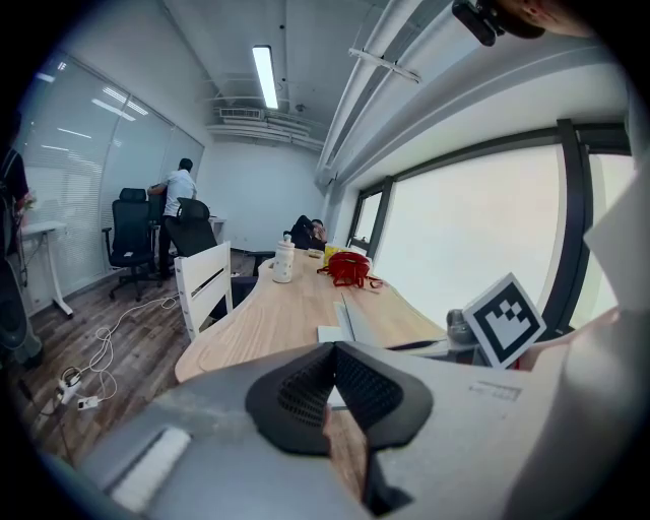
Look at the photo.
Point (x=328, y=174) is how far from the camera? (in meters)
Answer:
Around 2.65 m.
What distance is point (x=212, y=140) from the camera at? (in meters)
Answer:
Around 2.50 m.
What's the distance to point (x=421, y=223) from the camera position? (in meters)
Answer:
Around 1.17 m.
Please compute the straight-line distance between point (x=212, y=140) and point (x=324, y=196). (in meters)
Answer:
Around 3.06 m.
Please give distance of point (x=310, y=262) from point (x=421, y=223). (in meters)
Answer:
Around 0.99 m.
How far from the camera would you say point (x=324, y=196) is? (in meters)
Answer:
Around 3.39 m.
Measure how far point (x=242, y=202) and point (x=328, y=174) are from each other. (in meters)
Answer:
Around 2.02 m.
